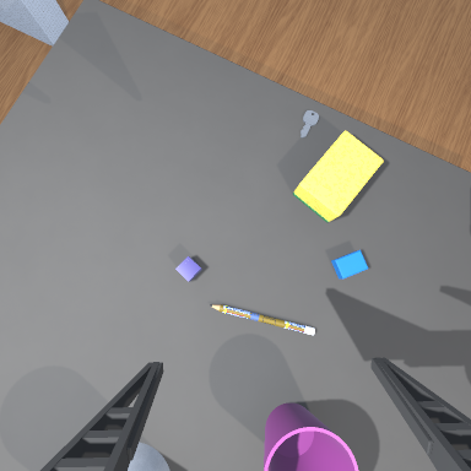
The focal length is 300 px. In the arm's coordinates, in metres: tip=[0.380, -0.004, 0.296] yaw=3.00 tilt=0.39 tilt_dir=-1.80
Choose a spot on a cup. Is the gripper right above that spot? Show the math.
Cup: at (303, 444)
Spot straight below the gripper: (240, 308)
Error right in the image ≈ 0.065 m
Error up in the image ≈ -0.143 m
Image right, in the arm's axes = (cos(yaw), sin(yaw)) = (cos(3.00), sin(3.00)) = (-0.990, 0.141)
Image up, in the arm's axes = (-sin(yaw), cos(yaw)) = (-0.141, -0.990)
Move = error right · image right + error up · image up = 0.065 · (-0.990, 0.141) + (-0.143) · (-0.141, -0.990) = (-0.044, 0.151) m
Target = tip + move = (0.380, -0.004) + (-0.044, 0.151) = (0.336, 0.147) m
Distance to move = √((-0.044)² + 0.151²) = 0.157 m
Lined up (within 0.02 m)? 0.157 ≥ 0.02, so no
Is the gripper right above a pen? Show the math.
Pen: at (264, 319)
Spot straight below the gripper: (240, 308)
Error right in the image ≈ 0.026 m
Error up in the image ≈ -0.012 m
Image right, in the arm's axes = (cos(yaw), sin(yaw)) = (cos(3.00), sin(3.00)) = (-0.990, 0.141)
Image up, in the arm's axes = (-sin(yaw), cos(yaw)) = (-0.141, -0.990)
Move = error right · image right + error up · image up = 0.026 · (-0.990, 0.141) + (-0.012) · (-0.141, -0.990) = (-0.024, 0.016) m
Target = tip + move = (0.380, -0.004) + (-0.024, 0.016) = (0.356, 0.012) m
Distance to move = √((-0.024)² + 0.016²) = 0.029 m
Lined up (within 0.02 m)? 0.029 ≥ 0.02, so no
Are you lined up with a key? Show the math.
Key: at (308, 122)
Spot straight below the gripper: (240, 308)
Error right in the image ≈ 0.090 m
Error up in the image ≈ 0.229 m
Image right, in the arm's axes = (cos(yaw), sin(yaw)) = (cos(3.00), sin(3.00)) = (-0.990, 0.141)
Image up, in the arm's axes = (-sin(yaw), cos(yaw)) = (-0.141, -0.990)
Move = error right · image right + error up · image up = 0.090 · (-0.990, 0.141) + 0.229 · (-0.141, -0.990) = (-0.121, -0.214) m
Target = tip + move = (0.380, -0.004) + (-0.121, -0.214) = (0.259, -0.218) m
Distance to move = √((-0.121)² + (-0.214)²) = 0.246 m
Lined up (within 0.02 m)? 0.246 ≥ 0.02, so no
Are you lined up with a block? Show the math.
Block: at (188, 269)
Spot straight below the gripper: (240, 308)
Error right in the image ≈ -0.058 m
Error up in the image ≈ 0.044 m
Image right, in the arm's axes = (cos(yaw), sin(yaw)) = (cos(3.00), sin(3.00)) = (-0.990, 0.141)
Image up, in the arm's axes = (-sin(yaw), cos(yaw)) = (-0.141, -0.990)
Move = error right · image right + error up · image up = -0.058 · (-0.990, 0.141) + 0.044 · (-0.141, -0.990) = (0.051, -0.052) m
Target = tip + move = (0.380, -0.004) + (0.051, -0.052) = (0.431, -0.056) m
Distance to move = √(0.051² + (-0.052)²) = 0.073 m
Lined up (within 0.02 m)? 0.073 ≥ 0.02, so no
